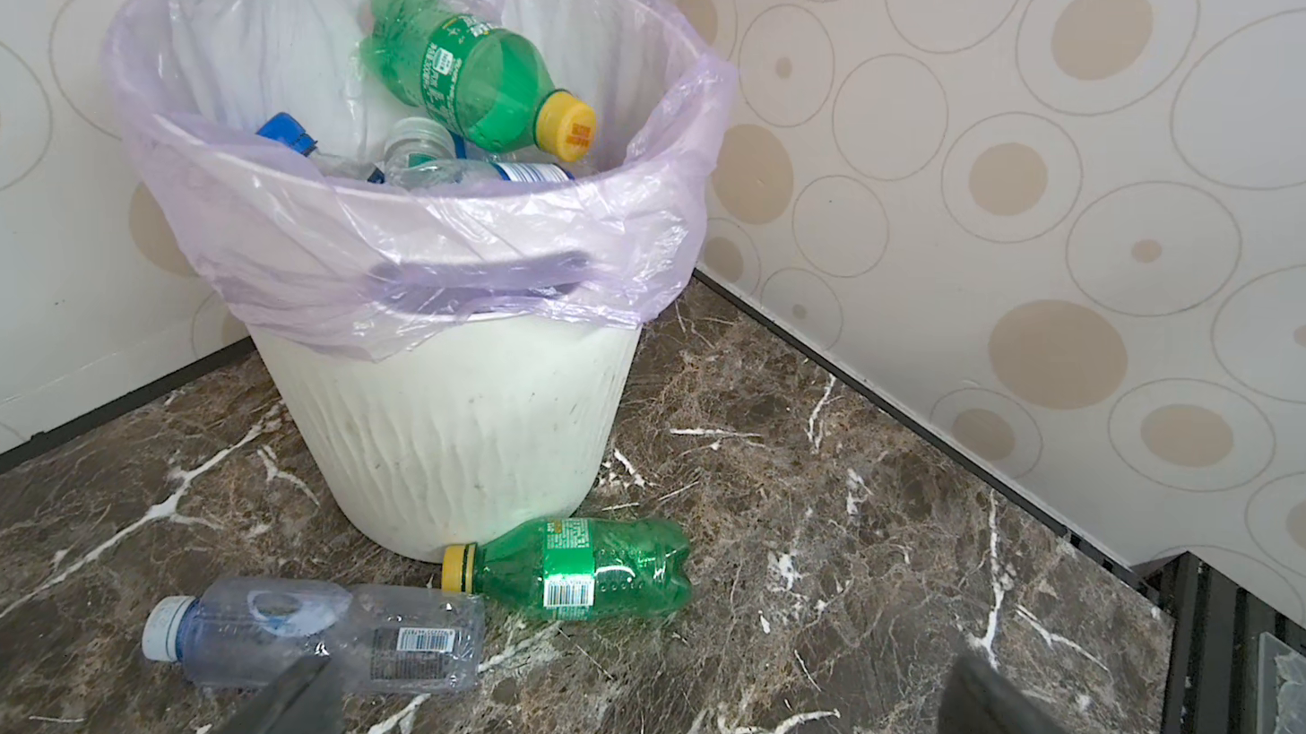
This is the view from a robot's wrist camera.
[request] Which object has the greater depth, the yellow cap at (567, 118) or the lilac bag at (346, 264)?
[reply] the yellow cap
